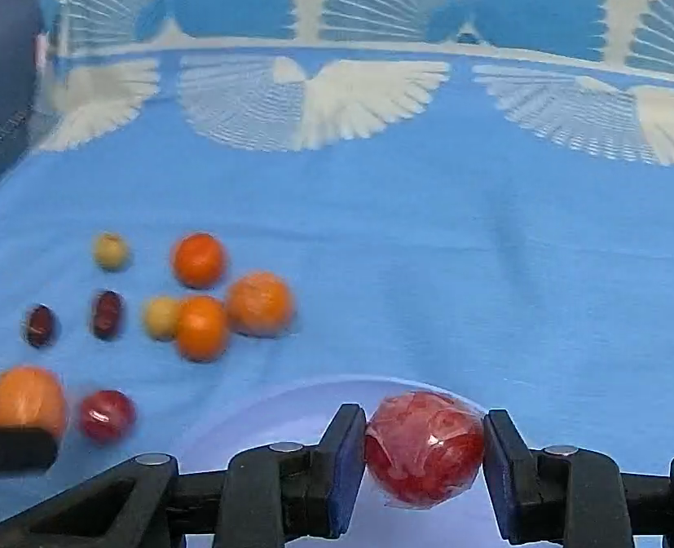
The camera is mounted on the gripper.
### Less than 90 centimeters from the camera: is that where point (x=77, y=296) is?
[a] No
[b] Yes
[b] Yes

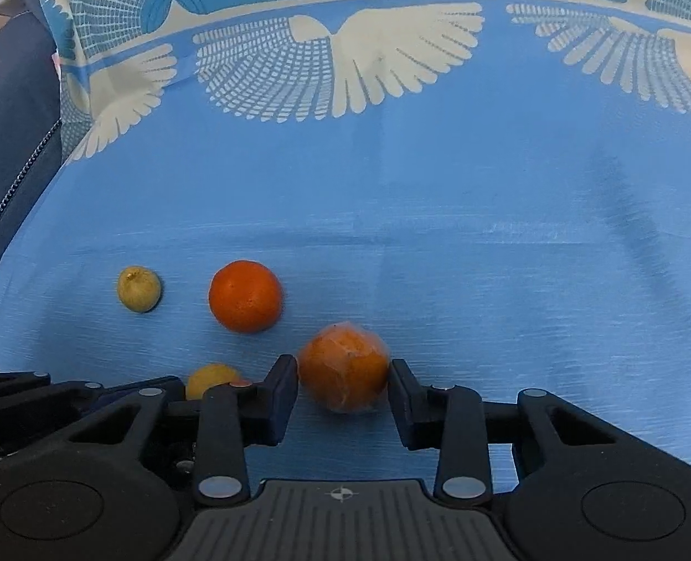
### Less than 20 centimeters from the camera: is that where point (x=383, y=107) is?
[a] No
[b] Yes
[a] No

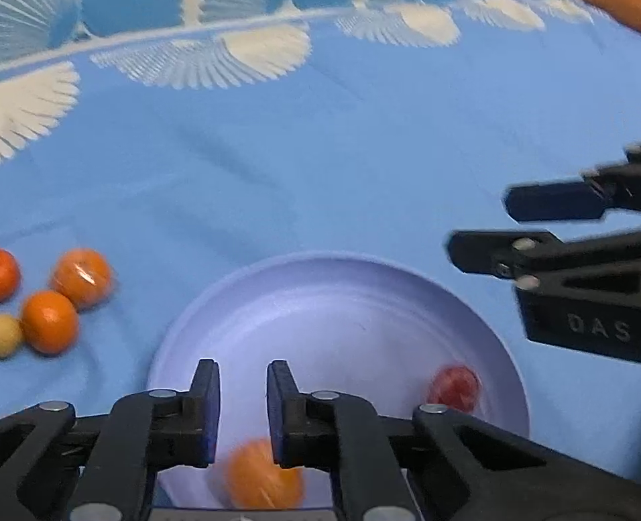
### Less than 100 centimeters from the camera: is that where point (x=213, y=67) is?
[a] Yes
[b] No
[a] Yes

